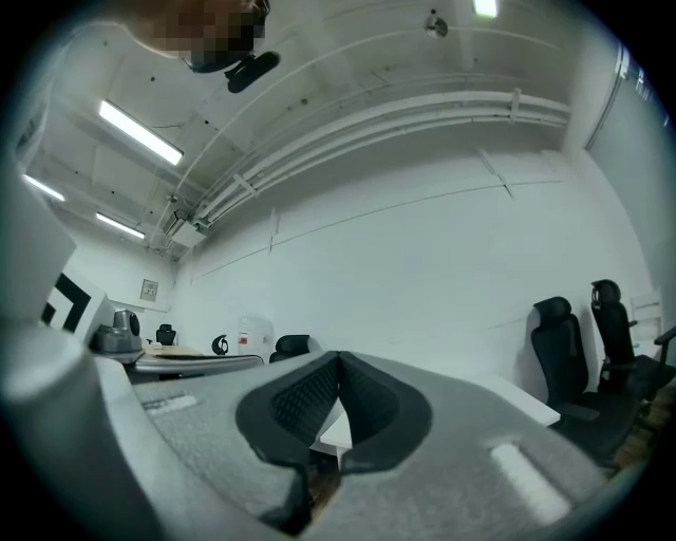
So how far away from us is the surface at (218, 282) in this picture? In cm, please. Roughly 215.6 centimeters.
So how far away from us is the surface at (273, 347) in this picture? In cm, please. Roughly 139.4 centimeters.
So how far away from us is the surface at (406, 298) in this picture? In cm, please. Roughly 107.4 centimeters.
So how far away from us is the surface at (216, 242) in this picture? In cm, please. Roughly 267.5 centimeters.
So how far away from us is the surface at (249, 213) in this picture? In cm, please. Roughly 238.6 centimeters.
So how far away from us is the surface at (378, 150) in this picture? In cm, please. Roughly 168.3 centimeters.
